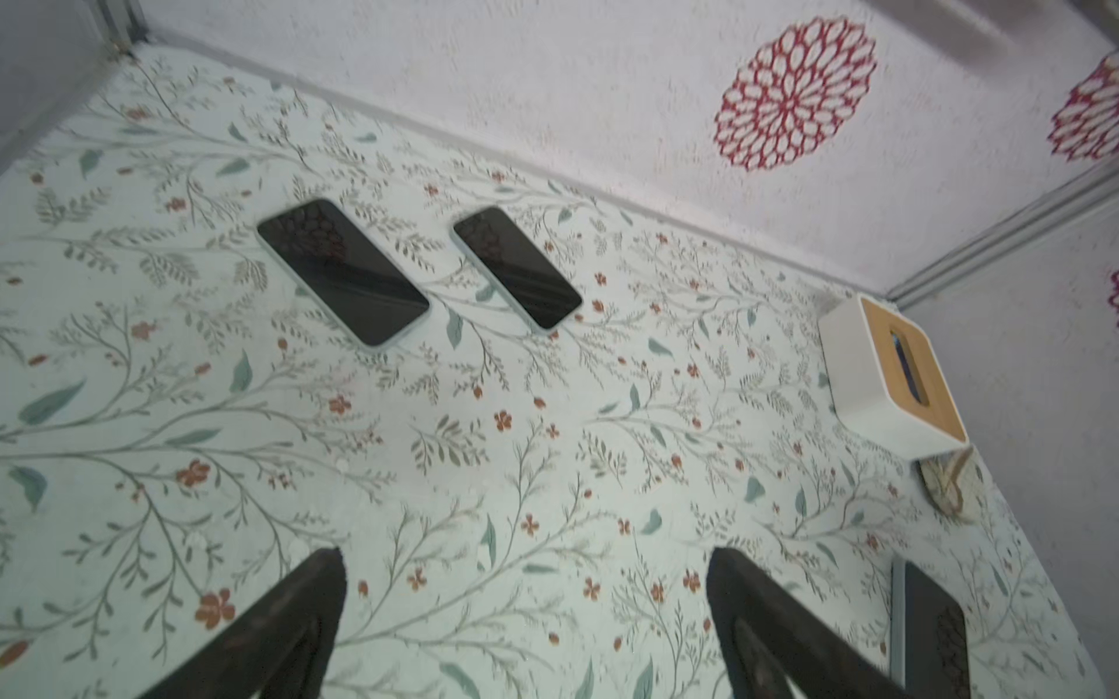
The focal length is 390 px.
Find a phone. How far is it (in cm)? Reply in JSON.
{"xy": [495, 243], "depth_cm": 41.2}
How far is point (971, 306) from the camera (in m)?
0.657
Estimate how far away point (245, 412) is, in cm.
27.1
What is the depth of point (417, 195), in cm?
42.3
